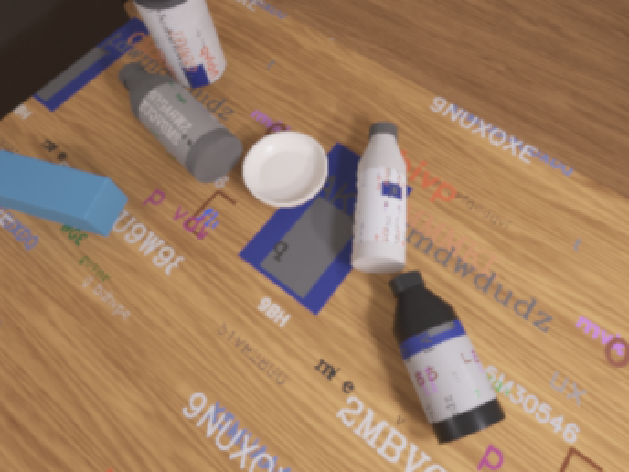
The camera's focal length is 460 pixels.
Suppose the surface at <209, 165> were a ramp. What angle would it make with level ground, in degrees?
90

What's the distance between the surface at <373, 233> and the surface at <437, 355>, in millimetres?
113

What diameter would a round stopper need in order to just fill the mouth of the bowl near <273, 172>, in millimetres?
82

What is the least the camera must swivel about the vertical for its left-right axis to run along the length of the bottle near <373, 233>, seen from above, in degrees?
84

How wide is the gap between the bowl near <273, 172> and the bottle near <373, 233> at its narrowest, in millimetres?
31

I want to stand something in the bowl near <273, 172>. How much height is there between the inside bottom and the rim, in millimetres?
17

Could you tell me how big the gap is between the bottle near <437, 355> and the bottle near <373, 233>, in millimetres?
9

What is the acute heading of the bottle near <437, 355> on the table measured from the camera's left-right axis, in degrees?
71

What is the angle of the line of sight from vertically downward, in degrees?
22

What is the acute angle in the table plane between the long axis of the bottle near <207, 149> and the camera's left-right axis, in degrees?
47

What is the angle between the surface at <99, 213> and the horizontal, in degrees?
89

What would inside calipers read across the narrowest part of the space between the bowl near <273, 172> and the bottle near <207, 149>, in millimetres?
9

